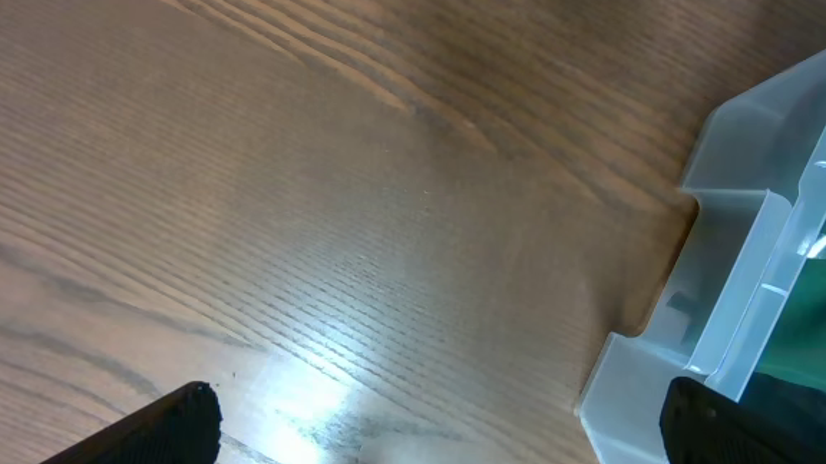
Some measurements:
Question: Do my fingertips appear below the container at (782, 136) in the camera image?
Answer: Yes

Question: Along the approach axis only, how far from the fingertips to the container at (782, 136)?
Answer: Approximately 16.3 cm

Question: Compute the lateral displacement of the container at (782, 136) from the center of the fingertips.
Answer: 18.0 cm to the right

